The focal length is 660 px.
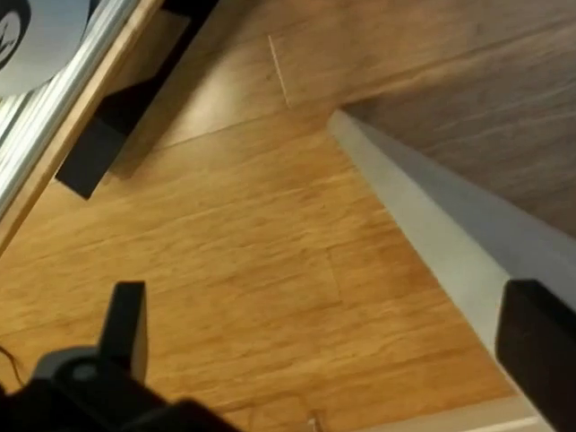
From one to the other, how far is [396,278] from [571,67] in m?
0.480

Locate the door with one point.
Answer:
(464, 203)

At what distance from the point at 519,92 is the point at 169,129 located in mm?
630

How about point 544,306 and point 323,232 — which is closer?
point 544,306

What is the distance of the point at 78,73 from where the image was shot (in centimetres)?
44.4

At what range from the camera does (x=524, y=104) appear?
124.5cm

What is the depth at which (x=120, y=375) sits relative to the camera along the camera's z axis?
112 mm

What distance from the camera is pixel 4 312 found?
1313 mm

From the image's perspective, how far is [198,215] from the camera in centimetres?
126.9

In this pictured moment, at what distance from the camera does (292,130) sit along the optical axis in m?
1.234

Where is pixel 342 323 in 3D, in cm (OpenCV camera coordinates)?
(10.7, 21.6, 133.9)

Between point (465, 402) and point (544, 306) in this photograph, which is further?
point (465, 402)

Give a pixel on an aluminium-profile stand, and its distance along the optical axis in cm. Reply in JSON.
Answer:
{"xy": [43, 122], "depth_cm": 44.7}

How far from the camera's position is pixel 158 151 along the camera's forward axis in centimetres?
123.2

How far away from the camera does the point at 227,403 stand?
54.37 inches

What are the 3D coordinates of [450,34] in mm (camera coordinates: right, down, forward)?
(278, -316, 1204)

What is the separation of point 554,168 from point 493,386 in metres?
0.450

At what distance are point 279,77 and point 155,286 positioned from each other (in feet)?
1.563

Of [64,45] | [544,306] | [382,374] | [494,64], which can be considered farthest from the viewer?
[382,374]
